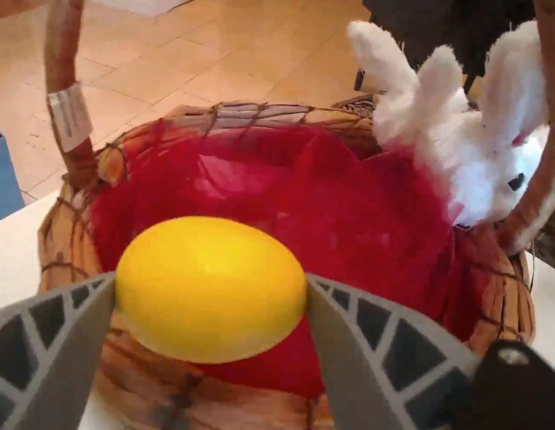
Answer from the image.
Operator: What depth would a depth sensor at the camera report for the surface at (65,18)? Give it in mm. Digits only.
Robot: 134
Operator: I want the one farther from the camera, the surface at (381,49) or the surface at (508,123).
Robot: surface at (381,49)
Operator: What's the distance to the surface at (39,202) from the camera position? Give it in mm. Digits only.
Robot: 336
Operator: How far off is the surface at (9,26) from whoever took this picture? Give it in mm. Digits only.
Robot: 2364
